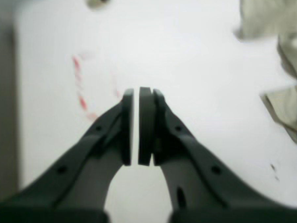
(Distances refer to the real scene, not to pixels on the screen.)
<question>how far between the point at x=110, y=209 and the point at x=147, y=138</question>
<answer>271 mm.</answer>
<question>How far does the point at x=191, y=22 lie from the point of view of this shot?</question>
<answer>376 mm.</answer>
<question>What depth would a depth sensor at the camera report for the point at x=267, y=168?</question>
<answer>284 mm.</answer>
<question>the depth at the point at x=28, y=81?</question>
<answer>419 mm.</answer>
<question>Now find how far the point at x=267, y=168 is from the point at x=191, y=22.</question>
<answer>305 mm.</answer>
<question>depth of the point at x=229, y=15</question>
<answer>362 mm.</answer>
